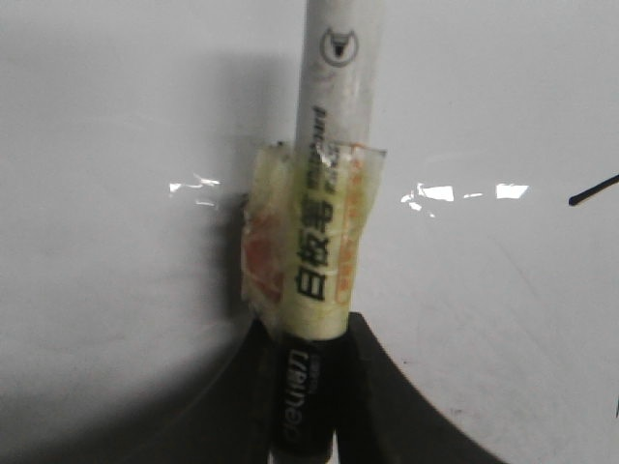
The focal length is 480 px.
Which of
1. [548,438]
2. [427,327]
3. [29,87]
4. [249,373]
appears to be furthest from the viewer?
[548,438]

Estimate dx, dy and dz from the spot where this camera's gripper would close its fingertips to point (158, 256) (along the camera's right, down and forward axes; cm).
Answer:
(-3.7, -2.2, 0.1)

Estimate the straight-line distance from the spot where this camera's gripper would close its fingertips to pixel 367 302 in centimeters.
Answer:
3.0

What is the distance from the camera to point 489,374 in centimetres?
15.9

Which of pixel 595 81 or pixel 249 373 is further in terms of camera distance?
pixel 595 81

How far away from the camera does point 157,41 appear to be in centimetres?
11.2

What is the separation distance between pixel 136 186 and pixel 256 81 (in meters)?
0.039

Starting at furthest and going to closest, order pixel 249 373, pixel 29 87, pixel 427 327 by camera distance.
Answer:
pixel 427 327 > pixel 29 87 > pixel 249 373

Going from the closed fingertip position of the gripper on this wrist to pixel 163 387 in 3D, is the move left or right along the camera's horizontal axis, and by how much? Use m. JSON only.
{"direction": "left", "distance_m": 0.037}

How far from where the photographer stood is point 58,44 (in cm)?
10.5

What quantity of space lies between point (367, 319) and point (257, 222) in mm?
53

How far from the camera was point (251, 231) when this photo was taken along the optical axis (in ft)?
0.355

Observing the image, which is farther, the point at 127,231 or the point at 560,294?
the point at 560,294

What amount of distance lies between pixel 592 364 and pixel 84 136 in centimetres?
18.1

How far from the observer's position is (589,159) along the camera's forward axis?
160 mm

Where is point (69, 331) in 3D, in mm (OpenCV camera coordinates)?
(-57, 28, 114)

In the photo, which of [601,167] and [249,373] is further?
[601,167]

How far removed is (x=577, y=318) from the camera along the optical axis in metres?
0.168

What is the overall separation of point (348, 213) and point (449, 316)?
0.072 metres

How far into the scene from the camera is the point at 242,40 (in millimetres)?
118

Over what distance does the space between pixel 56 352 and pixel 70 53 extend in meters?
0.069

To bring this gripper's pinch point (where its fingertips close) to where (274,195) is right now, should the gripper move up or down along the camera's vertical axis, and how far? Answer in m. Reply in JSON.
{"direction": "up", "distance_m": 0.037}

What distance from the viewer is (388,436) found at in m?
0.068

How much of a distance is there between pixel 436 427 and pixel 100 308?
8.3cm

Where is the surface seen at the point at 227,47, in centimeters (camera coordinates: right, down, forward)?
(-2.0, -4.0, 11.7)

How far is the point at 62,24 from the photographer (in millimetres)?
105

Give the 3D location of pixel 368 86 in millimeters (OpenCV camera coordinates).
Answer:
(12, -26, 99)
